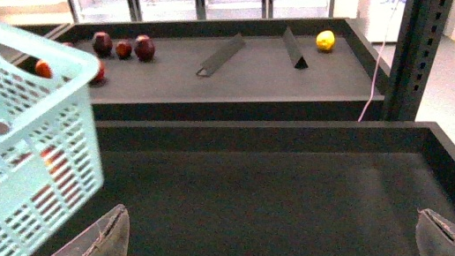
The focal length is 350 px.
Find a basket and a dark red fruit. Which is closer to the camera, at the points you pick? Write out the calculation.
Basket: at (54, 184), depth: about 41.3 cm
Dark red fruit: at (100, 41), depth: about 131.5 cm
Compare the depths: 41.3 < 131.5
Closer: basket
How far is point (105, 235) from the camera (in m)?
0.083
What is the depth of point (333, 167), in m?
0.762
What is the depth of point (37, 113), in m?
0.347
